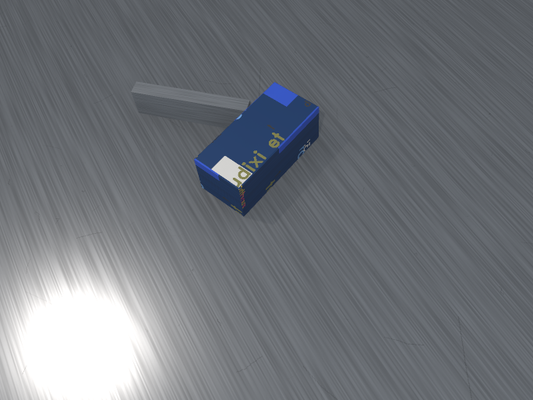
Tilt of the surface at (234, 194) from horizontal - 90°
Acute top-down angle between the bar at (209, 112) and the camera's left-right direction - 15°
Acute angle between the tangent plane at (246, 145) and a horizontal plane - 0°
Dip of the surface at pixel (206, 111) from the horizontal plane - 90°
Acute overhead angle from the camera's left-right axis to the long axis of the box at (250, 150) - 51°
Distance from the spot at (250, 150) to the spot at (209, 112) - 6.6 centimetres
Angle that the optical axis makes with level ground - 58°
